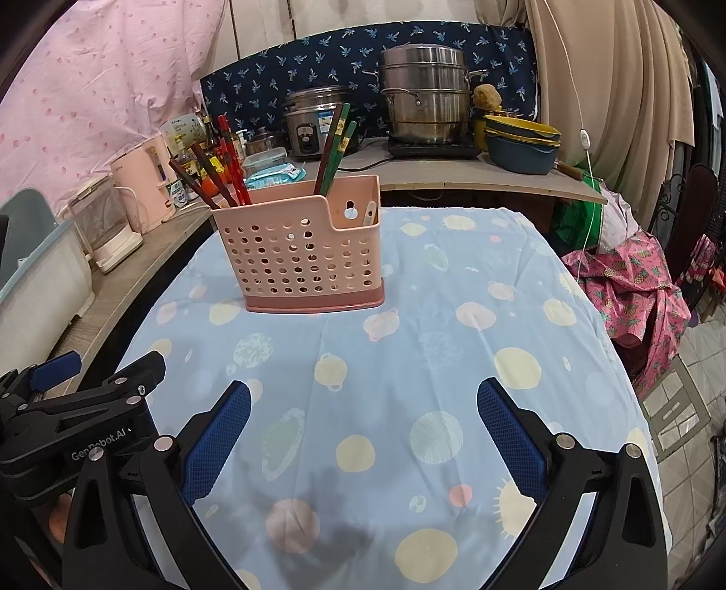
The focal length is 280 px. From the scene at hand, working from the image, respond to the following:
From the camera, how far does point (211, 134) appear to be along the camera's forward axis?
885mm

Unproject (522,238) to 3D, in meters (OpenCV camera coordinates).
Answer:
(0.280, -0.117, 0.433)

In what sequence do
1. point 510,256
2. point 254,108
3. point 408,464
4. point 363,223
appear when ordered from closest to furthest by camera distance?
point 408,464 < point 363,223 < point 510,256 < point 254,108

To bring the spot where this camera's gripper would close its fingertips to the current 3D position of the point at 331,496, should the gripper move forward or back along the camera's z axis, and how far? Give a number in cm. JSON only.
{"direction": "forward", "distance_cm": 5.9}

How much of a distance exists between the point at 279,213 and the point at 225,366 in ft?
0.596

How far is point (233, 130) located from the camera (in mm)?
1040

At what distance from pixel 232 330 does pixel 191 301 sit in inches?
4.61

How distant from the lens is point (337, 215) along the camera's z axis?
1.075ft

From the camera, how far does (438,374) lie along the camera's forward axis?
261 millimetres

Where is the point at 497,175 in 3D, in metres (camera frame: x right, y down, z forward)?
(0.349, -0.340, 0.624)

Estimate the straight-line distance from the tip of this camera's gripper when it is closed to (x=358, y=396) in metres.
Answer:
0.135

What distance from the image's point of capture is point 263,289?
1.090ft

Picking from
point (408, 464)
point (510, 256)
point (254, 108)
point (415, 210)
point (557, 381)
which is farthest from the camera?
point (254, 108)

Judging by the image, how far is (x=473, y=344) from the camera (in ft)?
0.926

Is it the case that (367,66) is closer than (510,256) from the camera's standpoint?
No

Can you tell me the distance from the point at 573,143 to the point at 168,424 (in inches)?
55.18

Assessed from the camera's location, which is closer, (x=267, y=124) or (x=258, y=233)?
(x=258, y=233)

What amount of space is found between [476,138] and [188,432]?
1058 millimetres

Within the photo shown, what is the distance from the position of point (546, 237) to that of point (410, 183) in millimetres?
524

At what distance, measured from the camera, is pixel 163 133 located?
0.774 m

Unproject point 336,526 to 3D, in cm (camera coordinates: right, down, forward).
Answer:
(-2.3, 17.2, 16.8)

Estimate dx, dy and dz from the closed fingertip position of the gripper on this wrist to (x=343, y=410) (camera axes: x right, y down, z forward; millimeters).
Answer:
(-21, 60, 116)

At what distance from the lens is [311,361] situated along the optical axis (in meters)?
0.290

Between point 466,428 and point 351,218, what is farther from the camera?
point 351,218

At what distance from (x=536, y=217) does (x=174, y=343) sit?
3.055 ft

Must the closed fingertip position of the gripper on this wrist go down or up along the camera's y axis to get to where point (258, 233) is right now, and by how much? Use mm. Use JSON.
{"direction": "up", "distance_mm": 113}

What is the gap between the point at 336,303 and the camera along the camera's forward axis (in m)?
0.340
